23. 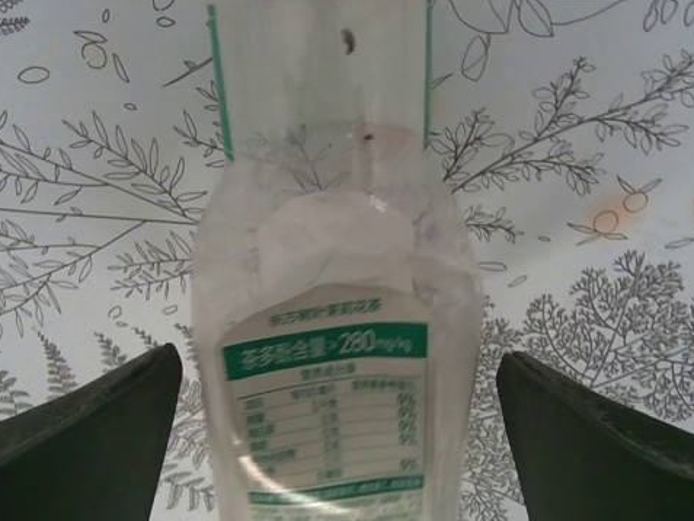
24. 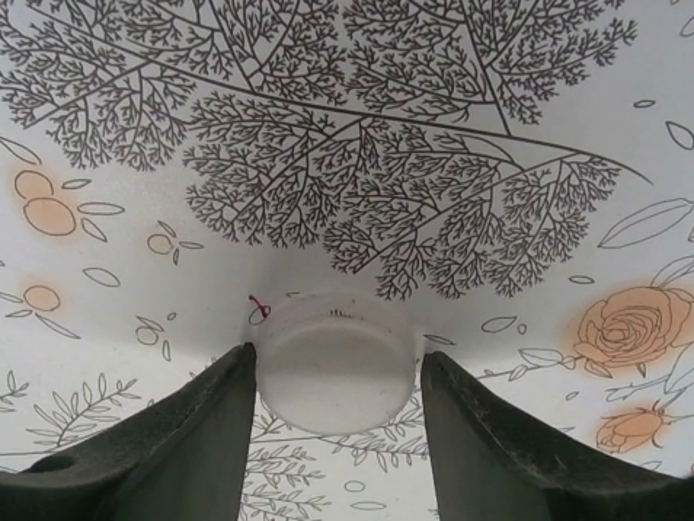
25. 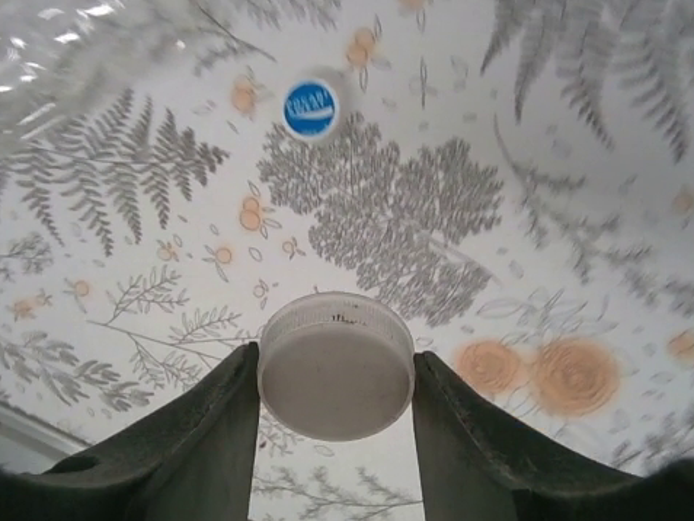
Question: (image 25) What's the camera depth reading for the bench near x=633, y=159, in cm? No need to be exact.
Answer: about 26 centimetres

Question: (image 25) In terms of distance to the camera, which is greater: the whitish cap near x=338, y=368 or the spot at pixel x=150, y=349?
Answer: the spot at pixel x=150, y=349

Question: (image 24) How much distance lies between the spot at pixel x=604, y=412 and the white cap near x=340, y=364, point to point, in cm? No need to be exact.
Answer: about 8 centimetres

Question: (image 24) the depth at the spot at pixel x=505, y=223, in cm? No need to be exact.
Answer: about 13 centimetres

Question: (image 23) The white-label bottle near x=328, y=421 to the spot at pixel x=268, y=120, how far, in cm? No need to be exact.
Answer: about 8 centimetres

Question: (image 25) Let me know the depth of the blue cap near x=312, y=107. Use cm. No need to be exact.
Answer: about 27 centimetres

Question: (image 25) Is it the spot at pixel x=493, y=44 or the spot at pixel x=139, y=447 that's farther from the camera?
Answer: the spot at pixel x=493, y=44

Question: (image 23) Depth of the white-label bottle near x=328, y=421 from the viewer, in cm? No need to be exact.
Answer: about 11 centimetres

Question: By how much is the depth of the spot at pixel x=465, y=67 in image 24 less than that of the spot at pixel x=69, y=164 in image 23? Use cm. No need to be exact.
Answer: 4 centimetres

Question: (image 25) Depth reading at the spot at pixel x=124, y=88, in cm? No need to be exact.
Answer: about 30 centimetres

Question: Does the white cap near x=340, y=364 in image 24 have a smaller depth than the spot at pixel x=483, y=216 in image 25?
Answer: yes

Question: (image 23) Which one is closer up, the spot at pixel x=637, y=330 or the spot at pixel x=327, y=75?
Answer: the spot at pixel x=327, y=75

